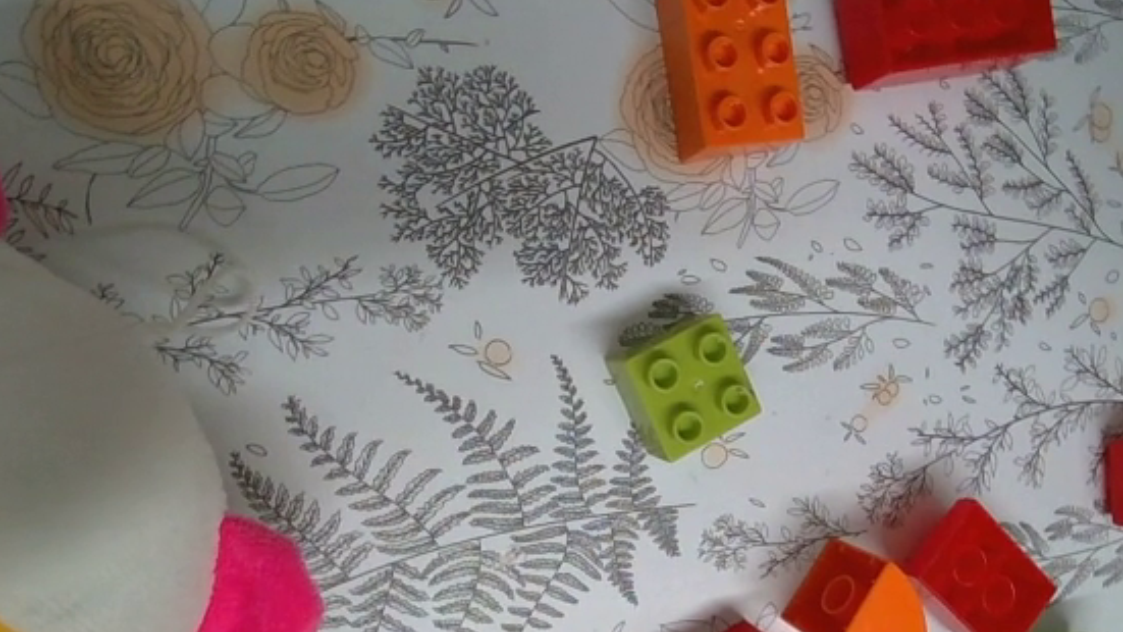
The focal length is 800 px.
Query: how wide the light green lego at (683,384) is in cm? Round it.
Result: 3 cm.
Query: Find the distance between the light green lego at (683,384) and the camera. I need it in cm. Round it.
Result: 22 cm.
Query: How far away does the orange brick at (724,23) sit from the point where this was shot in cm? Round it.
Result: 22 cm.
